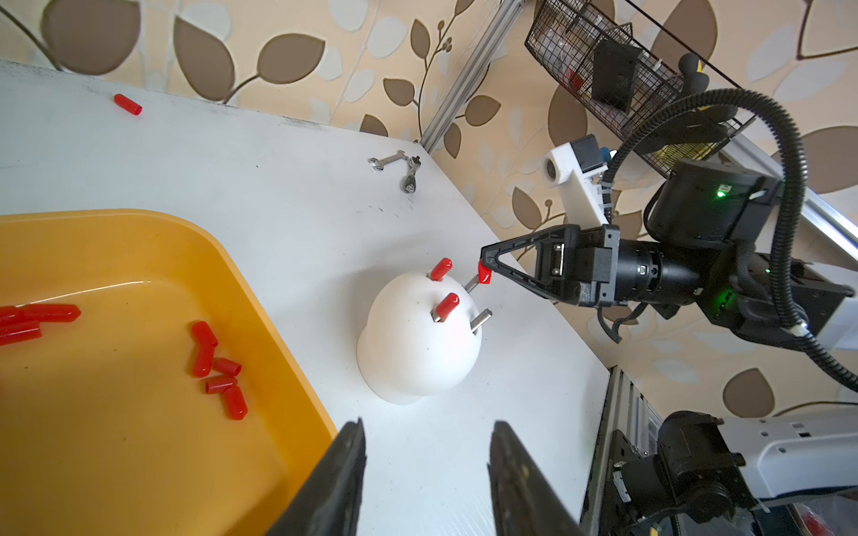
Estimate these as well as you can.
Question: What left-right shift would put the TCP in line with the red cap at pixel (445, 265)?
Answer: 16 mm right

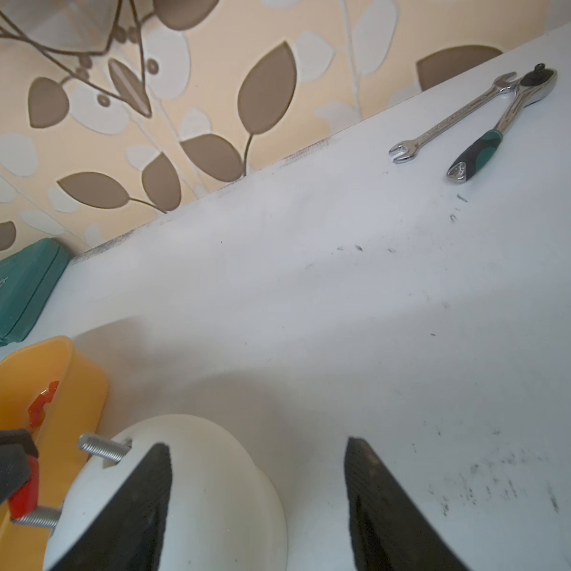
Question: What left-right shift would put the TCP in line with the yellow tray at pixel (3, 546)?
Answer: 184 mm left

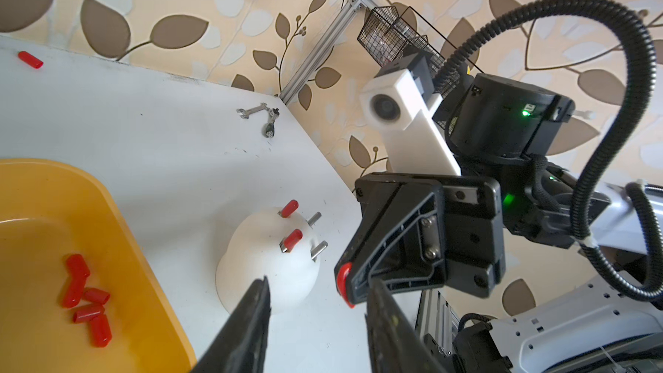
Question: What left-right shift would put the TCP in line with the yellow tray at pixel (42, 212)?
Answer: 262 mm left

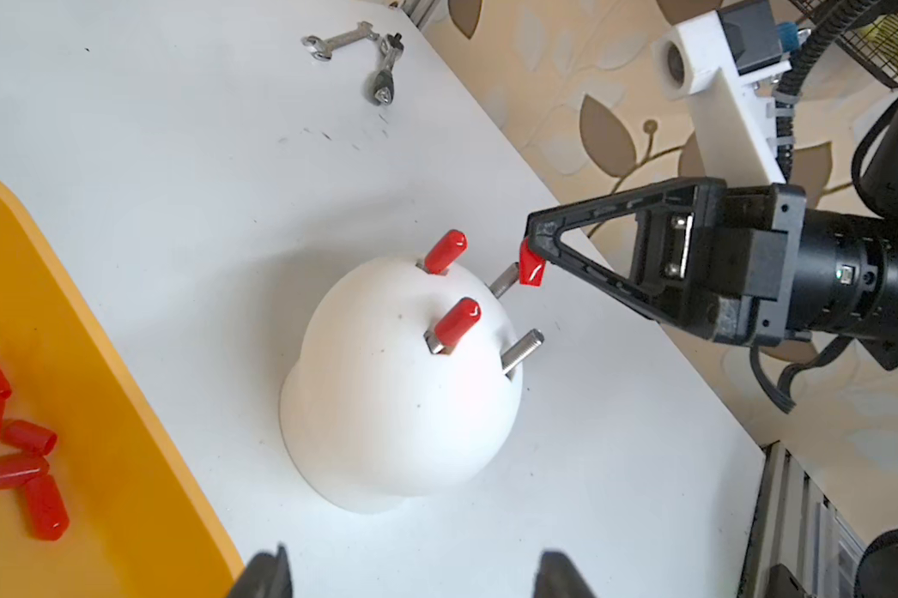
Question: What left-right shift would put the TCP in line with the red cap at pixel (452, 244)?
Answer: 19 mm right

